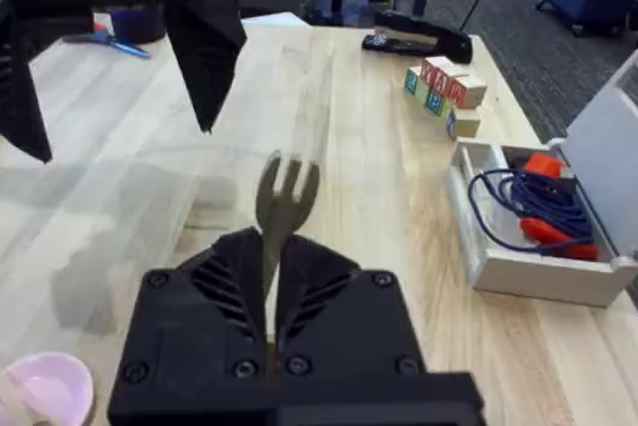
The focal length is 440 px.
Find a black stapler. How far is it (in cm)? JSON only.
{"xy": [408, 35], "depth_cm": 76.1}
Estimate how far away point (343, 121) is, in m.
0.60
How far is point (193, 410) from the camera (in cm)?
9.5
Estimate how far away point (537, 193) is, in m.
0.42
